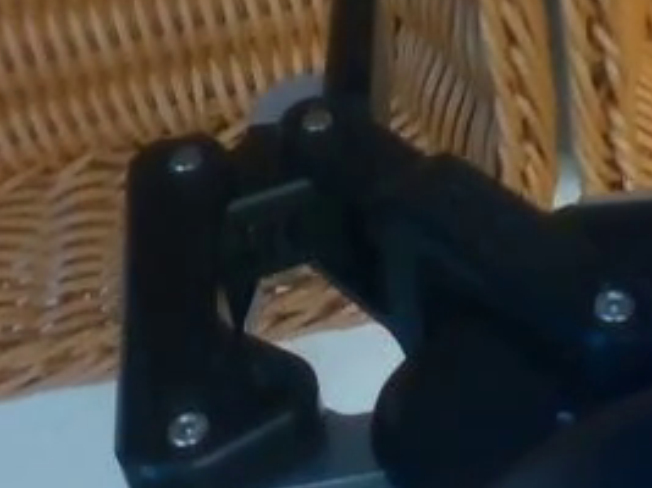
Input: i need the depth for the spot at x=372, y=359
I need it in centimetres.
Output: 47.2 cm.
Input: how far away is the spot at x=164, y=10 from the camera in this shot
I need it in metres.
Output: 0.392 m.
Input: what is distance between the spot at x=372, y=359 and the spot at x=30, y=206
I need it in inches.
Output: 4.7 in.
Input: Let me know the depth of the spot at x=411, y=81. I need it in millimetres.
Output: 394 mm.
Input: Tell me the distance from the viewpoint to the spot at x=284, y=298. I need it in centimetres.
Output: 38.6 cm.
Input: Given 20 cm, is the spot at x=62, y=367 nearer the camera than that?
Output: No.
